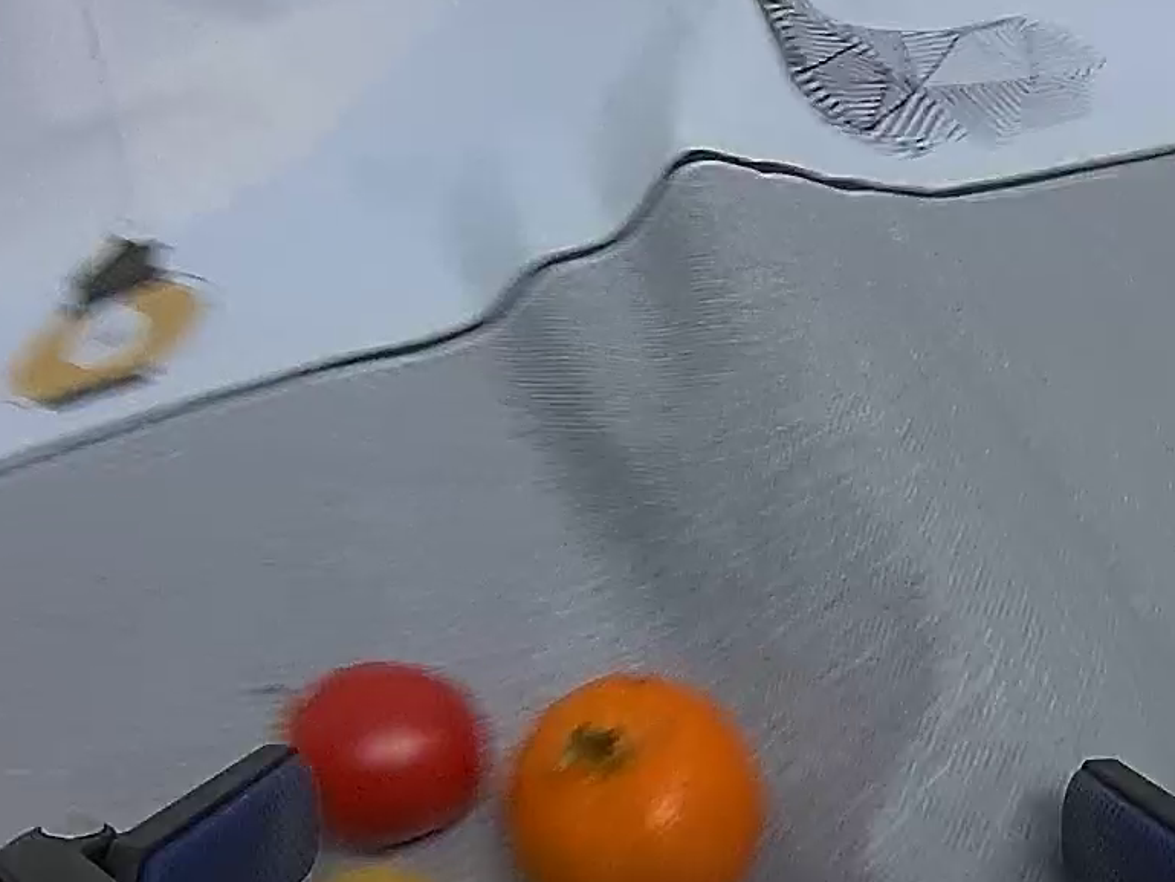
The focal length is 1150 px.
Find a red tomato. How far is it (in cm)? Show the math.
Position in the image: (384, 736)
Edges: (354, 665), (427, 832)
Apparent size = sqrt((427 - 354)^2 + (832 - 665)^2) = 182 px
True size ≈ 2.9 cm
Depth = focal length * true size / apparent size = 1150 * 2.9 / 182 = 18.3 cm
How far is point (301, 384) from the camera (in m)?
0.27
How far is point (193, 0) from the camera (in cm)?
34.7
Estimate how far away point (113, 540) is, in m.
0.24
